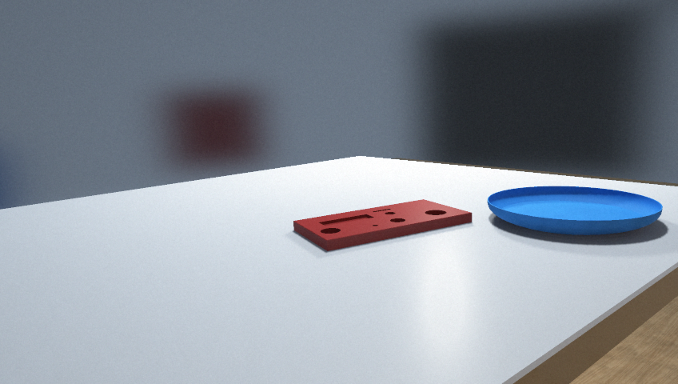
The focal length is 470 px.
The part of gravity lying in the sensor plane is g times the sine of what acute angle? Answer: Around 79 deg
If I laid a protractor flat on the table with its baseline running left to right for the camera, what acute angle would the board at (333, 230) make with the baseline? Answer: Around 26 deg
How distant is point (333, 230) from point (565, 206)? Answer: Around 0.27 m
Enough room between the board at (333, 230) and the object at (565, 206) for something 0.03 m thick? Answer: No
